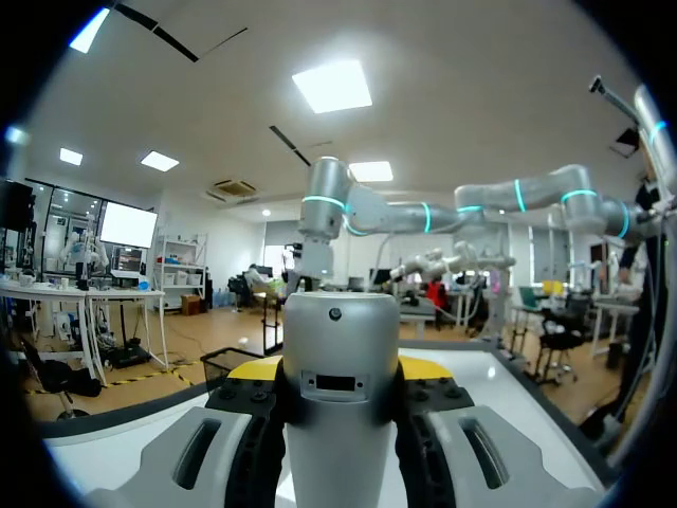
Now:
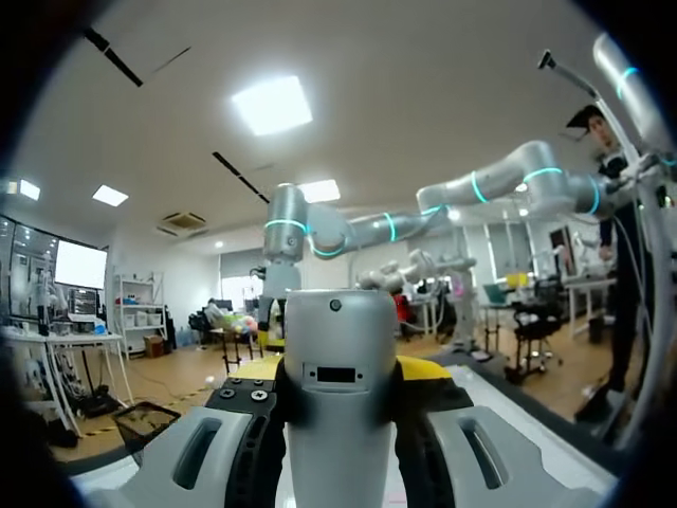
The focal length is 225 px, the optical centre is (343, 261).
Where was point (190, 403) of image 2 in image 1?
[223, 361]
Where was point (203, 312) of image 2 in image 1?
[243, 276]
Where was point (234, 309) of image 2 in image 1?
[274, 276]
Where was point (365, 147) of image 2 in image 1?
[421, 134]
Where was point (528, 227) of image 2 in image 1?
[571, 235]
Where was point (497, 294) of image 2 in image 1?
[531, 298]
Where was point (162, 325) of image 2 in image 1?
[201, 285]
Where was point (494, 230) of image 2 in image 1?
[538, 232]
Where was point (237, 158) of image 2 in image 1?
[294, 132]
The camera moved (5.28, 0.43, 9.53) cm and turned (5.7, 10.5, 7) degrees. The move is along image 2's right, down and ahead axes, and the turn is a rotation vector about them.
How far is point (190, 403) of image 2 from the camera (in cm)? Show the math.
Same point in image 1: (223, 361)
Lens distortion: too large to triangulate
Depth ≈ 150.0 cm
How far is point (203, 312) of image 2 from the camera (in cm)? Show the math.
Same point in image 1: (243, 276)
Lens distortion: too large to triangulate
Depth ≈ 432.5 cm
